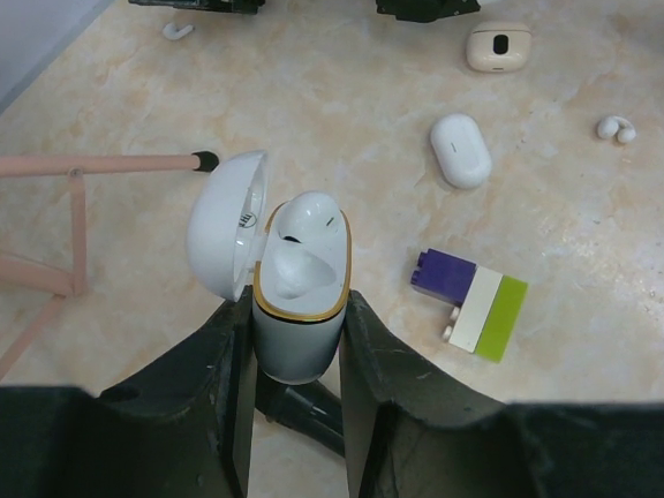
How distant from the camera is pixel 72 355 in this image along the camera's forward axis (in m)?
0.454

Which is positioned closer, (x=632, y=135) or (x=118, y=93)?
(x=632, y=135)

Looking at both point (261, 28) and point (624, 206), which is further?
point (261, 28)

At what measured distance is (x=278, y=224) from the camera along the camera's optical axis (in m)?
0.122

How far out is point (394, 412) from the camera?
65 millimetres

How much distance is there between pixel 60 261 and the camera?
0.477 m

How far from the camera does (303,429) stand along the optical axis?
37.5cm

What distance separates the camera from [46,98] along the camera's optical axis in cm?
52.2

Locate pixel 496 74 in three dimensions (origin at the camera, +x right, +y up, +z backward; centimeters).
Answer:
(14.6, 15.7, -45.3)

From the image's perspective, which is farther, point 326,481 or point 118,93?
point 118,93

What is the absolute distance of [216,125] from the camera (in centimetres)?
48.4

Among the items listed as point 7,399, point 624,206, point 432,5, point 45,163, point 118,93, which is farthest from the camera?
point 118,93

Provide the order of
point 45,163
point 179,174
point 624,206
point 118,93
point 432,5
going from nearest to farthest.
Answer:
point 45,163
point 432,5
point 624,206
point 179,174
point 118,93

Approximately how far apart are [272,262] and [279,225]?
0.011 meters

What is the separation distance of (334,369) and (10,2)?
49.9cm

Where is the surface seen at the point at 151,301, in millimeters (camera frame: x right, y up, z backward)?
(-168, -49, -454)

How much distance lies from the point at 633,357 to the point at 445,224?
17.1cm

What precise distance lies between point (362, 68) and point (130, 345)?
1.109 ft

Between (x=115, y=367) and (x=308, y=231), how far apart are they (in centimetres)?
39.5

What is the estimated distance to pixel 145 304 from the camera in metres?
0.454

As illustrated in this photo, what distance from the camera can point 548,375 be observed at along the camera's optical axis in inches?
15.56

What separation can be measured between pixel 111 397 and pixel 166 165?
37.2 cm

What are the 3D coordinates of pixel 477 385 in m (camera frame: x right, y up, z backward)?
(0.113, -0.107, -0.401)
